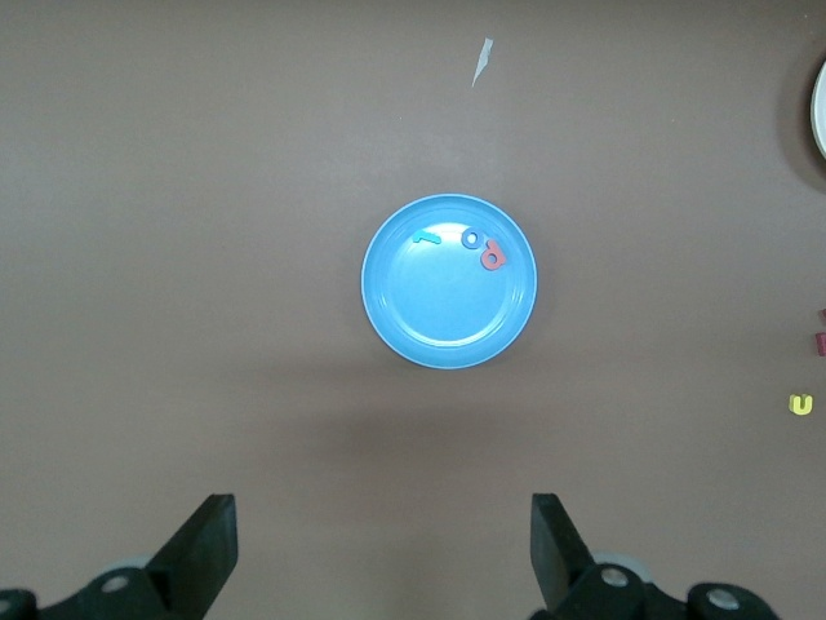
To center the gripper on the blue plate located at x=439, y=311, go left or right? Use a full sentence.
To grasp the blue plate located at x=439, y=311, the jaws have to slide right.
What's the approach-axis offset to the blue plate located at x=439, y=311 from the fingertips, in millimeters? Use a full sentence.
Moving straight along its axis, the tool tip reaches the level of the blue plate located at x=439, y=311 after 423 millimeters.
